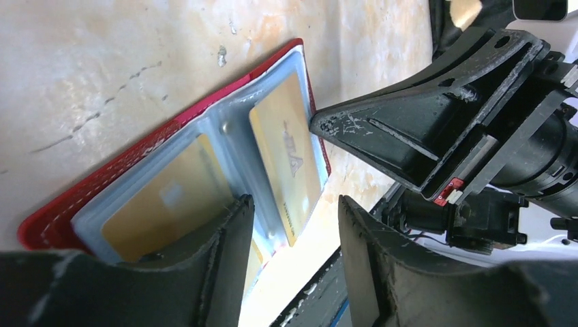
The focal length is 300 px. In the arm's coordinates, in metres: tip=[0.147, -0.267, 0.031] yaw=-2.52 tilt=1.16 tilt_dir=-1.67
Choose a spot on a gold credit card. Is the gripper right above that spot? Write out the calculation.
Gold credit card: at (277, 117)
Where the gripper would land: (270, 198)
Offset right in the image ≈ 0.002 m
Offset up in the image ≈ 0.042 m
Image right, in the arm's axes = (cos(yaw), sin(yaw)) = (cos(-2.52), sin(-2.52)) = (-0.813, -0.582)
Image up, in the arm's axes = (-sin(yaw), cos(yaw)) = (0.582, -0.813)
Move = offset right × image right + offset up × image up = 0.002 × (-0.813, -0.582) + 0.042 × (0.582, -0.813) = (0.023, -0.035) m
Target = tip + move = (0.147, -0.267) + (0.023, -0.035) = (0.170, -0.302) m
Distance to move = √(0.023² + (-0.035)²) = 0.042 m
Lined up (within 0.02 m)? 0.042 ≥ 0.02, so no
